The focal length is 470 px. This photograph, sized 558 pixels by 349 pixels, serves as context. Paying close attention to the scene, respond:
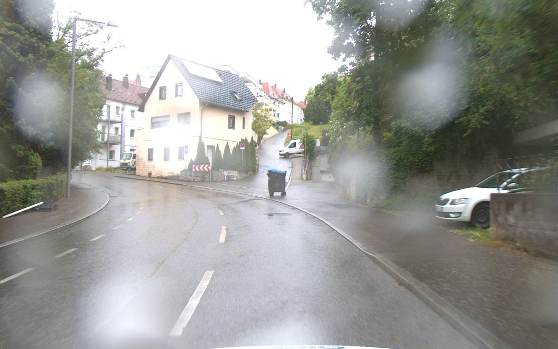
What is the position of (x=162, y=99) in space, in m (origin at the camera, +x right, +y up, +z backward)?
(-12.48, 7.08, -48.23)

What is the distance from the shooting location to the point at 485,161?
18074 millimetres

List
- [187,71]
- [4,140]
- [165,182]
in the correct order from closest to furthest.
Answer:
[4,140] → [165,182] → [187,71]

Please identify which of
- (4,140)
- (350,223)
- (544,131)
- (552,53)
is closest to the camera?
(552,53)

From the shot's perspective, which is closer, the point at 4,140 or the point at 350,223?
the point at 350,223

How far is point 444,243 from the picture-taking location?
9.55m

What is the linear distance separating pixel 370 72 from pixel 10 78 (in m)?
13.3

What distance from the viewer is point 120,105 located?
198ft

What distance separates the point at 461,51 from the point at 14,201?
1363cm

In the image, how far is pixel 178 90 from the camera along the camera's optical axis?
4665cm

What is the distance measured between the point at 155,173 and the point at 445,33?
1776 inches

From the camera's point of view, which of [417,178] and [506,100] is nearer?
[506,100]

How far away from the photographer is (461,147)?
1797 centimetres

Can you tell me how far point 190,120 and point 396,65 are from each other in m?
28.5

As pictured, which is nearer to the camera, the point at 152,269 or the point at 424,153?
the point at 152,269

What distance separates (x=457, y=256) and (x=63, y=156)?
74.1 ft

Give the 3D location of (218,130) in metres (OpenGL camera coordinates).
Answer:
(-6.41, 3.84, -46.20)

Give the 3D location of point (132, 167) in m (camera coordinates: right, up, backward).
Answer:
(-16.73, 0.43, -52.07)

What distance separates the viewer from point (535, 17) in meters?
4.43

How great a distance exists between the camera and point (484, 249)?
29.2ft

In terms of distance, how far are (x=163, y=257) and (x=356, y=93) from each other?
1119 cm

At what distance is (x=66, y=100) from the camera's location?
2396 centimetres

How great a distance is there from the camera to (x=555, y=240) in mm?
7698
